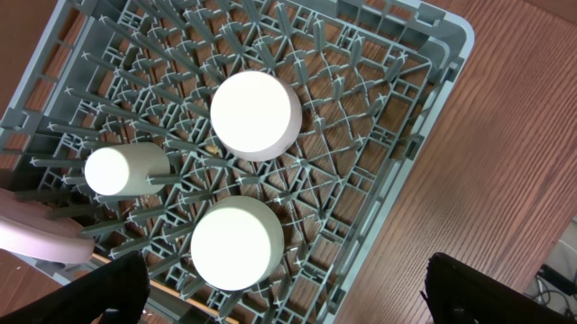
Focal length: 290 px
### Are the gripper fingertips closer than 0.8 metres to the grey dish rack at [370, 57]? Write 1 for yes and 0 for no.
1

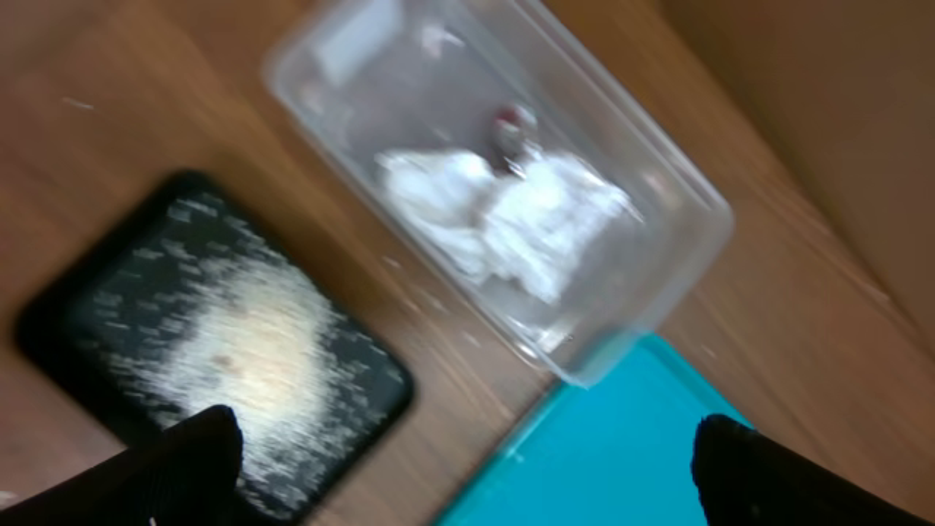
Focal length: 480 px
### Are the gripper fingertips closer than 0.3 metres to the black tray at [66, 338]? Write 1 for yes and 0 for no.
0

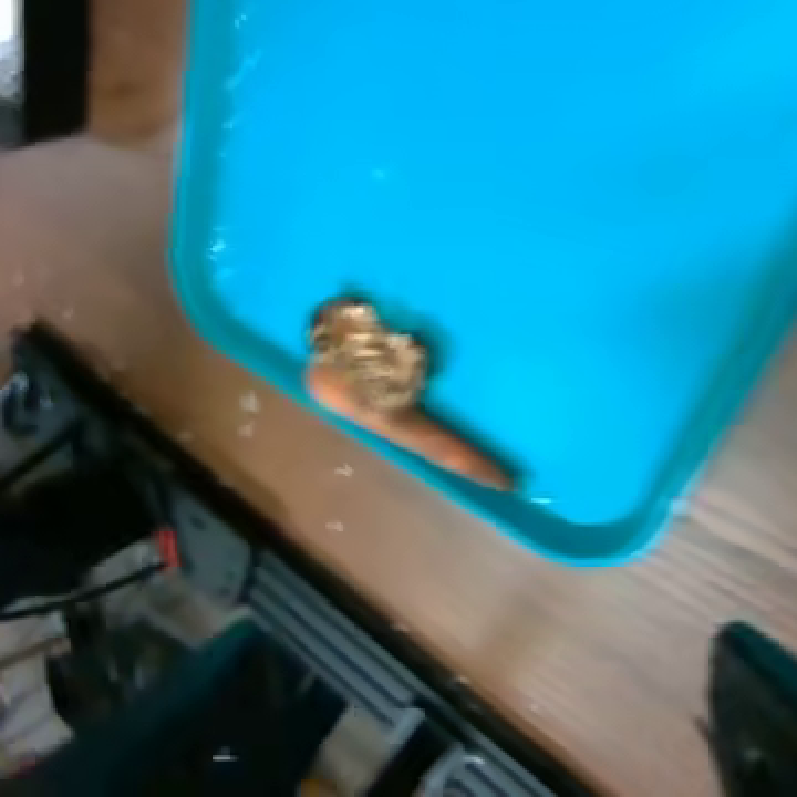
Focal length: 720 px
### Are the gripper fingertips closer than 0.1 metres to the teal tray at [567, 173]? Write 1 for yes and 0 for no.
0

